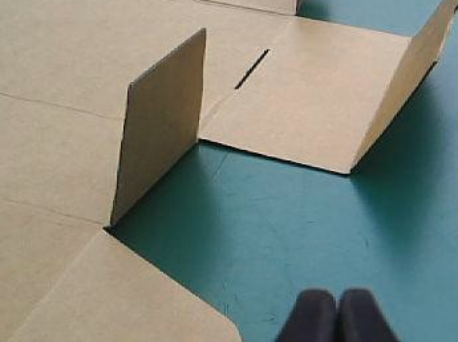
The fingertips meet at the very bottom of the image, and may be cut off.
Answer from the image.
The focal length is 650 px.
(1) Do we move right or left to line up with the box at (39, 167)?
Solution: left
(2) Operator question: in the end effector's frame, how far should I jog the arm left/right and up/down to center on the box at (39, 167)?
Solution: left by 6.9 inches, down by 2.7 inches
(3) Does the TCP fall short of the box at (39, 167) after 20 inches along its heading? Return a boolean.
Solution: false
